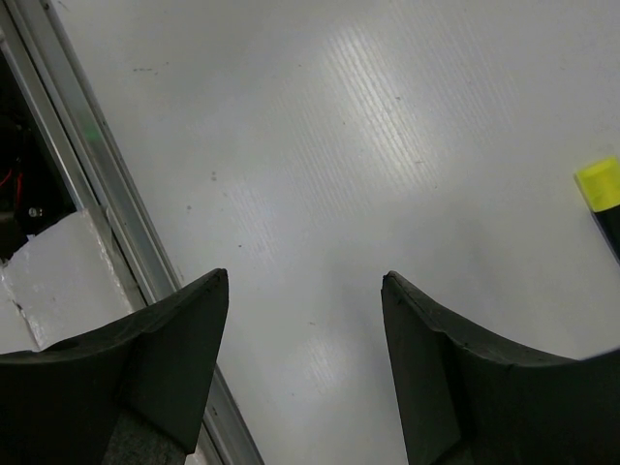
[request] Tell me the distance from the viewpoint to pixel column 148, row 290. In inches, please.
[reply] 15.6
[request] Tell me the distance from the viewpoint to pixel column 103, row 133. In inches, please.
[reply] 15.3
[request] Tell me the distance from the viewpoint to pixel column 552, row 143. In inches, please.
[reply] 11.1
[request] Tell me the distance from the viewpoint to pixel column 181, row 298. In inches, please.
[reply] 4.3
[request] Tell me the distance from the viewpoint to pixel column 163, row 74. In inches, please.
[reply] 14.2
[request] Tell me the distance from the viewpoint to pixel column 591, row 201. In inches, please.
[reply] 10.7
